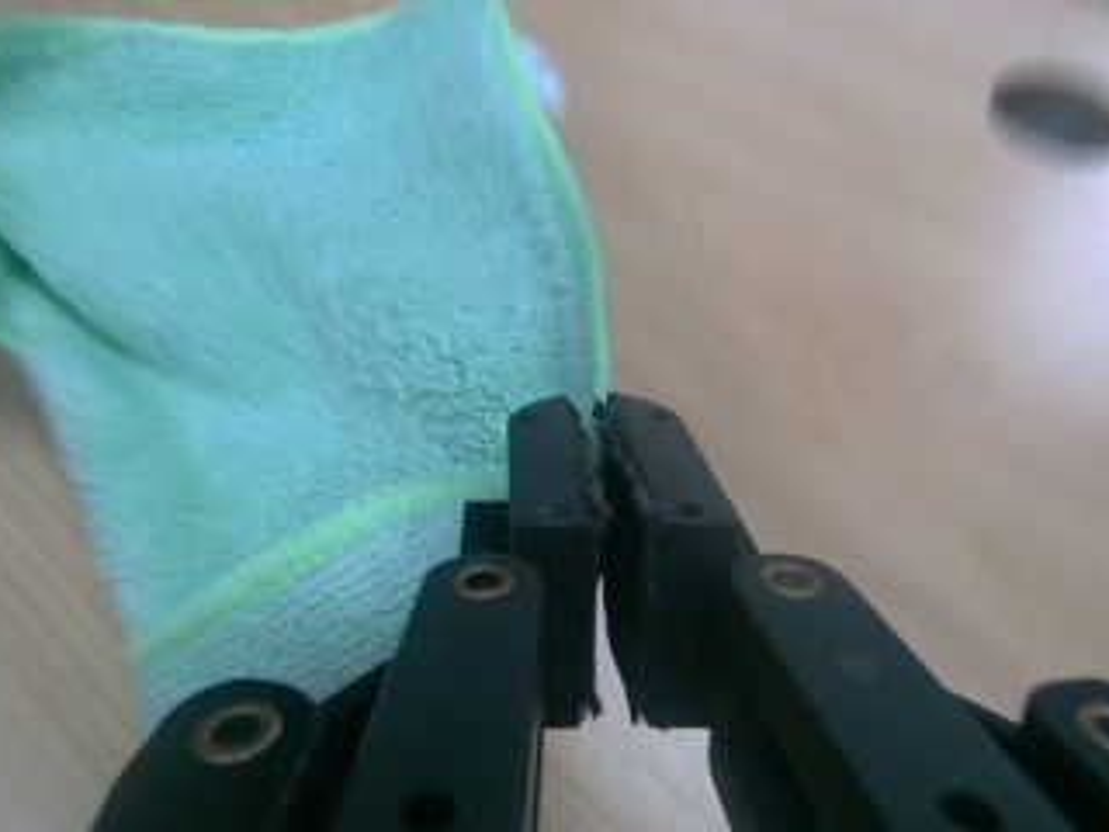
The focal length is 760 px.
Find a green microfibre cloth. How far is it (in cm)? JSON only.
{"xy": [251, 220], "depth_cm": 21.7}
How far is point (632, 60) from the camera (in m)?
0.302
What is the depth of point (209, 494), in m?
0.185
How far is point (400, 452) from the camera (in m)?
0.184
